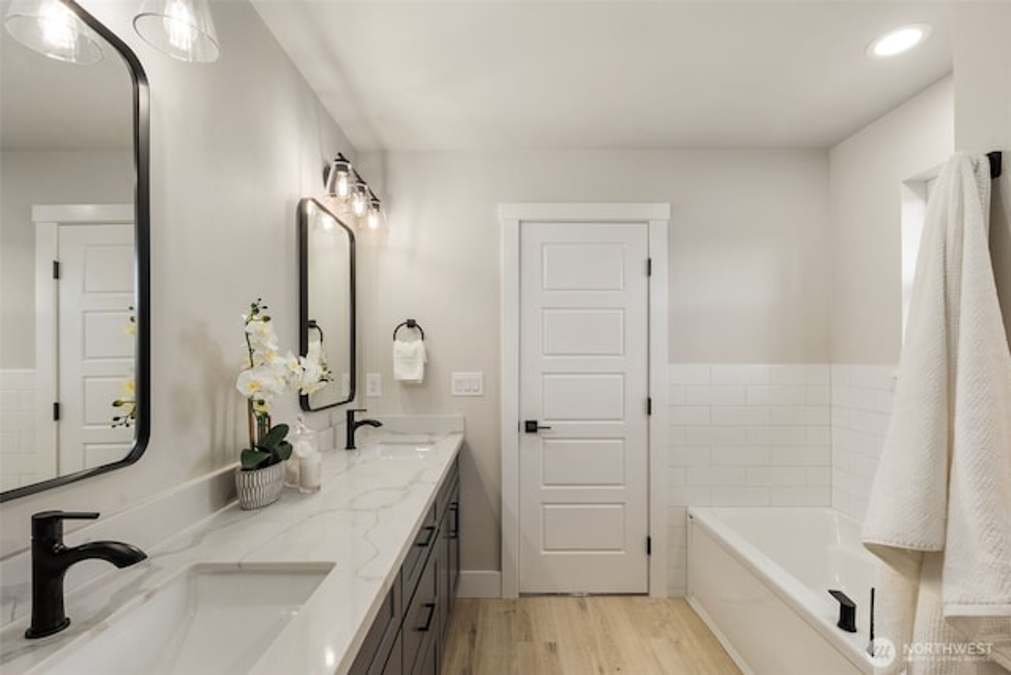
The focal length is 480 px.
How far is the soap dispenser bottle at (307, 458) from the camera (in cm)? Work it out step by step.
Edge pixels: (302, 414), (302, 492)
Physical size: about 24.4 cm
Size in the image = 492 - 414 = 78 px
Depth = focal length * physical size / size in the image = 480 * 24.4 / 78 = 150.2 cm
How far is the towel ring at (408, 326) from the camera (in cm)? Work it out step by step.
Edge pixels: (392, 333), (424, 333)
Physical size: about 18.4 cm
Size in the image = 424 - 392 = 32 px
Depth = focal length * physical size / size in the image = 480 * 18.4 / 32 = 276.0 cm
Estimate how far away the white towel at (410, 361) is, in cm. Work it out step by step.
Edge pixels: (410, 340), (410, 383)
Physical size: about 23.6 cm
Size in the image = 383 - 340 = 43 px
Depth = focal length * physical size / size in the image = 480 * 23.6 / 43 = 263.4 cm
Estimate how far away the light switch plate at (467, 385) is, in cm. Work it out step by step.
Edge pixels: (451, 384), (484, 384)
Physical size: about 18.8 cm
Size in the image = 484 - 451 = 33 px
Depth = focal length * physical size / size in the image = 480 * 18.8 / 33 = 273.5 cm
